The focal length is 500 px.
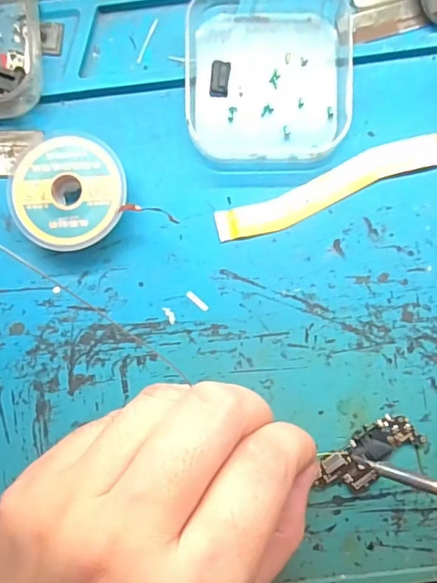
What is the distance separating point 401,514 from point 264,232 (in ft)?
0.41

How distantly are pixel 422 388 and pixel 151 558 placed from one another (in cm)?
12.7

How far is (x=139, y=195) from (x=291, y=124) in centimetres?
6.8

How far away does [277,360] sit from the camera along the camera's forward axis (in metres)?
0.20

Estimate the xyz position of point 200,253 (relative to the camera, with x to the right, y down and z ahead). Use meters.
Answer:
(-0.007, -0.014, 0.207)

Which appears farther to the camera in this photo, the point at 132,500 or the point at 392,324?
the point at 392,324

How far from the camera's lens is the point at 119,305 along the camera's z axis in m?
0.20

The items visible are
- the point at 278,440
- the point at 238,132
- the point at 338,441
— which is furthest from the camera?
the point at 238,132

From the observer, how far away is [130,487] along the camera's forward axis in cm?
12.6

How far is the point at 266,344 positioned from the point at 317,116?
9.5 cm

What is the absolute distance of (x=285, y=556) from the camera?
159 mm

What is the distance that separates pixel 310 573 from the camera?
180 mm

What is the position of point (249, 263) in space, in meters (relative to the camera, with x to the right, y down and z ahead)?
(0.013, -0.010, 0.206)

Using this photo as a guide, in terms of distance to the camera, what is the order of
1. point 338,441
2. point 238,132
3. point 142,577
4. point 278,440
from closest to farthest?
1. point 142,577
2. point 278,440
3. point 338,441
4. point 238,132

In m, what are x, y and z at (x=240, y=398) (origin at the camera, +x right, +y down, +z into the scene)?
(0.006, 0.031, 0.142)

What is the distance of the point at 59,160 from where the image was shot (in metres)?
0.20

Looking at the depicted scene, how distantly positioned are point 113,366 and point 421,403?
123 mm

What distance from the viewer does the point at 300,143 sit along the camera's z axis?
0.21 metres

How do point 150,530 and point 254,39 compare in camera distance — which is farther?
point 254,39

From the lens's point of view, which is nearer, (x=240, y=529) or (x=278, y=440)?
(x=240, y=529)

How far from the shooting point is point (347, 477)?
18.5cm

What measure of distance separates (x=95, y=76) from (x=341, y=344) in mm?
149

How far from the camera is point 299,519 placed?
16.2cm
